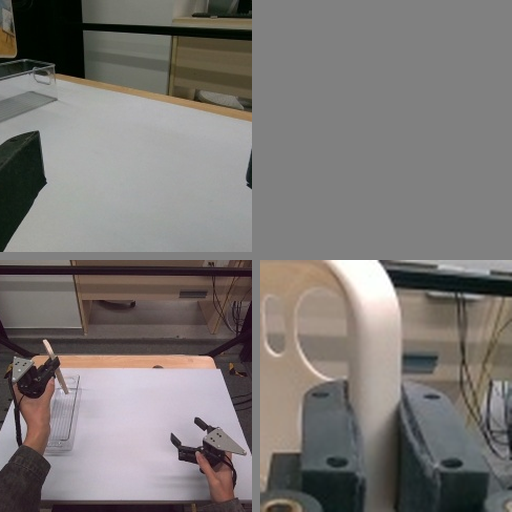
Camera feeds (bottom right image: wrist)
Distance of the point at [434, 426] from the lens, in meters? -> Estimated at 0.093m.
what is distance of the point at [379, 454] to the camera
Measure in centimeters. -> 10.5cm or so.
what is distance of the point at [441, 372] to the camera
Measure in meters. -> Somewhere near 1.708m.
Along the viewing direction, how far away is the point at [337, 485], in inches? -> The point at [337, 485] sits about 3.2in away.
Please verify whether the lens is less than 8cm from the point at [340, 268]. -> nope
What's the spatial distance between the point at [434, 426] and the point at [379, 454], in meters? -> Somewhere around 0.017m.
